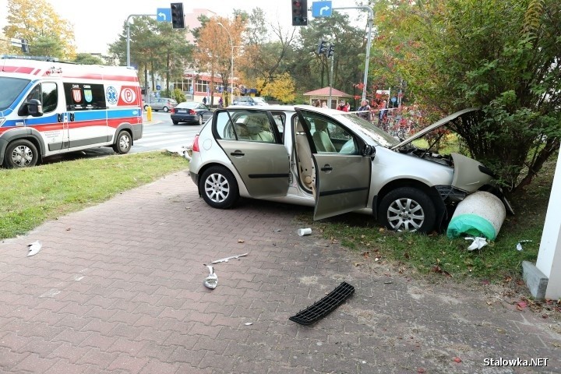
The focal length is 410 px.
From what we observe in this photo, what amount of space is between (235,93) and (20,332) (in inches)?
2167

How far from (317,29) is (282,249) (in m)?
53.6

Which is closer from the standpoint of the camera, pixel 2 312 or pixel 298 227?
pixel 2 312

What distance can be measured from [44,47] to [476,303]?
47.9 meters

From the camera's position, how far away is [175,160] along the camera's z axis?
38.0 feet

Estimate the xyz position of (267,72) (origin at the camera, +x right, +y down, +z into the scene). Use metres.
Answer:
(-1.72, -15.35, 54.78)

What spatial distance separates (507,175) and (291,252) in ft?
10.0

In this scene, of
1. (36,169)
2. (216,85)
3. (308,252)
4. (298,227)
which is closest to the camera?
(308,252)

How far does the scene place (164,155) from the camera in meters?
12.4

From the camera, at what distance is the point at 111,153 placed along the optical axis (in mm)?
13039

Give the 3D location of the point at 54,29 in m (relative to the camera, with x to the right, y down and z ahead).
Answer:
(-24.35, -16.98, 44.12)

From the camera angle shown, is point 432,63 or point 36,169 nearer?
point 432,63

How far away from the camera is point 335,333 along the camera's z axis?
322cm

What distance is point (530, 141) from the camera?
540cm

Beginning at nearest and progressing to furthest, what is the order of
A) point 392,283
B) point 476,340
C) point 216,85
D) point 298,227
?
point 476,340
point 392,283
point 298,227
point 216,85

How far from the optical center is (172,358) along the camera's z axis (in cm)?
288

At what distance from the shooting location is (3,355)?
2.87m

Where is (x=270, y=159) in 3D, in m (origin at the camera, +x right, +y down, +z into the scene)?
(-0.14, -0.41, 6.07)

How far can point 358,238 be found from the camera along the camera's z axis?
17.4 feet

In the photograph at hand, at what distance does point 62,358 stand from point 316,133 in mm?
4010

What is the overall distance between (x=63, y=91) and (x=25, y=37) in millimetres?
42065

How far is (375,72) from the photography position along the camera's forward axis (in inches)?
337

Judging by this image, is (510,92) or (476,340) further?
(510,92)
